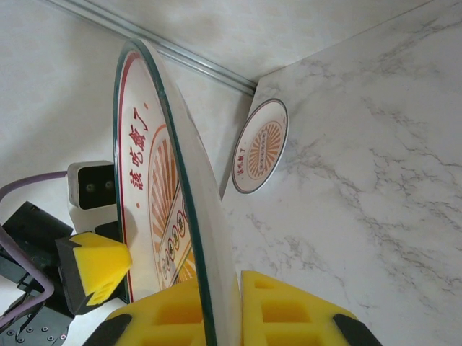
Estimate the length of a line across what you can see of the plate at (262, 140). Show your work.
True span ~ 20.6 cm
Edge pixels: (243, 193), (277, 99)
Apparent span = sqrt((277 - 243)**2 + (193 - 99)**2) = 100 px
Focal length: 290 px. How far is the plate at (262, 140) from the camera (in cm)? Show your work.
Depth = focal length * true span / apparent span = 290 * 20.6 / 100 = 59.7 cm
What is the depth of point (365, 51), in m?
0.405
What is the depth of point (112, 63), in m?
0.643
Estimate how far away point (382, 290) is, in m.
0.285
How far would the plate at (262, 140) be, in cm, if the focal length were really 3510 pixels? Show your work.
Depth = focal length * true span / apparent span = 3510 * 20.6 / 100 = 723.1 cm
